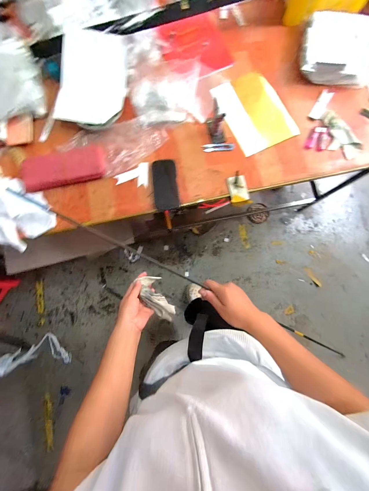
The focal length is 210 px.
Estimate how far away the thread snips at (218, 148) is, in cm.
68.6
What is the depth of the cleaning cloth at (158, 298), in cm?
51.8
